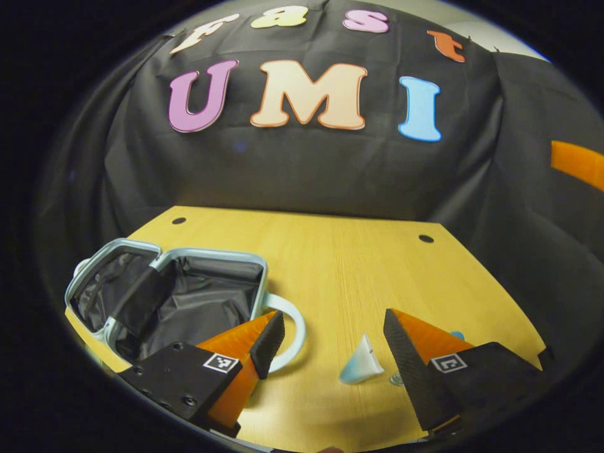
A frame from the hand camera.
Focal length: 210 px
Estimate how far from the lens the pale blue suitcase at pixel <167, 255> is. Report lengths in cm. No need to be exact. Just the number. 33
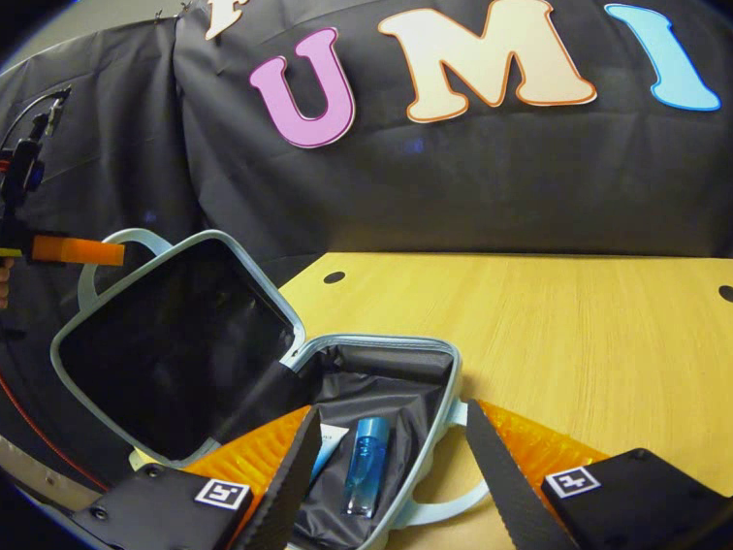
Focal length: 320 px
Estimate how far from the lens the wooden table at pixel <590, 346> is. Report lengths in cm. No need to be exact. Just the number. 35
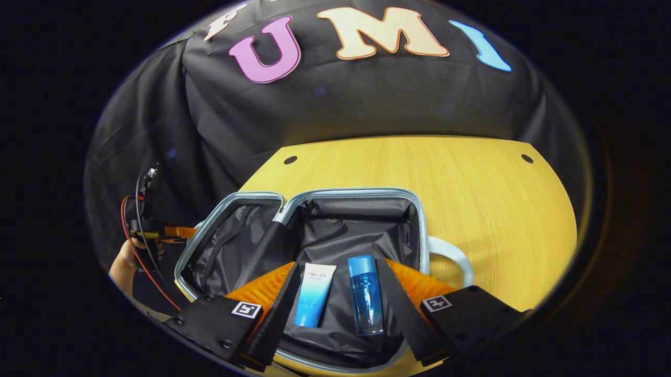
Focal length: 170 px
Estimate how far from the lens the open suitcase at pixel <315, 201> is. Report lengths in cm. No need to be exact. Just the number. 32
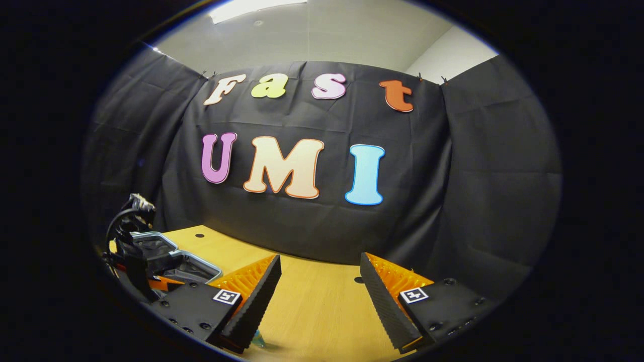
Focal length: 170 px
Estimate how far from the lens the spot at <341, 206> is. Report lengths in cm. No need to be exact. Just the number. 72
